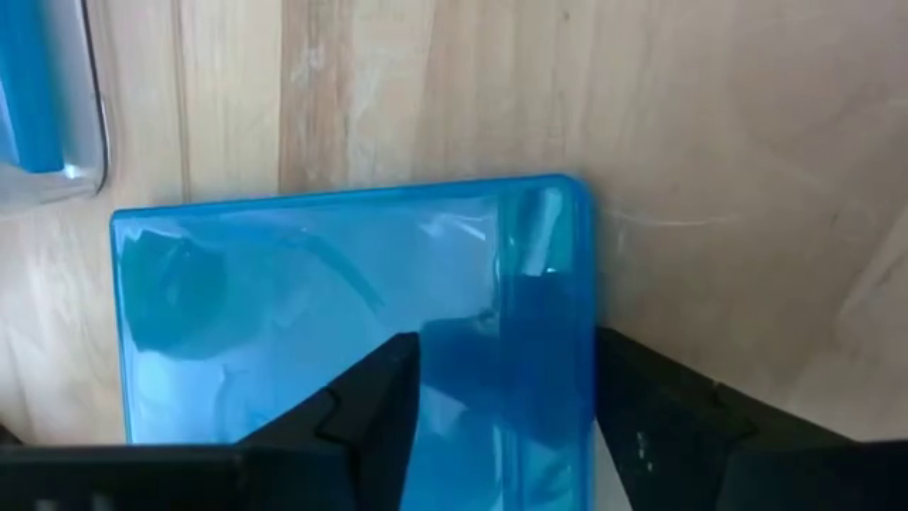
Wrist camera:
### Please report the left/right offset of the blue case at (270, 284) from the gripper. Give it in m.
Left 0.063 meters.

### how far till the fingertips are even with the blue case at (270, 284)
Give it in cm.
2.2 centimeters.

